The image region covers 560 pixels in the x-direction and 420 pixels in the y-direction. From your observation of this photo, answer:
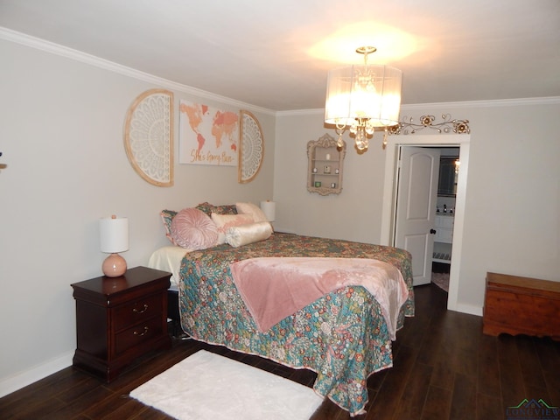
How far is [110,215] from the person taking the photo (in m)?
3.10

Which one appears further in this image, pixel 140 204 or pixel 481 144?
pixel 481 144

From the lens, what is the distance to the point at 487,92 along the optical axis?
359 cm

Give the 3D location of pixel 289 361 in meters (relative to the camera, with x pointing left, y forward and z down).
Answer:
(-0.07, 2.76, 1.17)

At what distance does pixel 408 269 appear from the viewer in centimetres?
339

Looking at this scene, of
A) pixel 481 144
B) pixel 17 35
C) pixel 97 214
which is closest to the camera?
pixel 17 35

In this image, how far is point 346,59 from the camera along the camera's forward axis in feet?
8.95

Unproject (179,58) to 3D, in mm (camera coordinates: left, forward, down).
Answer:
(783, 2803, -1186)

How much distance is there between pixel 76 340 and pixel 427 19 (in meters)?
3.33

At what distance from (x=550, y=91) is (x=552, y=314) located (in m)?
2.15

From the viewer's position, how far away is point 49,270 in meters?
2.70

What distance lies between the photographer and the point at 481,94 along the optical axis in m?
3.72

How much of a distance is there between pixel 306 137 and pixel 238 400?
3558mm

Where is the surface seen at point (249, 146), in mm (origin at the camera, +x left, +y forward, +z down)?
(404, 4801, -849)

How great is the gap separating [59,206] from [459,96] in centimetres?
396

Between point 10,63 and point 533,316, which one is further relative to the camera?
point 533,316

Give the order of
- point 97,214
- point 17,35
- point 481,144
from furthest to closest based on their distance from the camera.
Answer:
point 481,144 > point 97,214 > point 17,35

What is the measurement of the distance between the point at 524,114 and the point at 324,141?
2.28m

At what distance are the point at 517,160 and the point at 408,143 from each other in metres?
1.18

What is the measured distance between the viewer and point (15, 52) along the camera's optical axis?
2422 mm

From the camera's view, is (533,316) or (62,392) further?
(533,316)

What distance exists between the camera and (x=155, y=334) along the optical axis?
3.02m

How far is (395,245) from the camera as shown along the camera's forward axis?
15.6ft
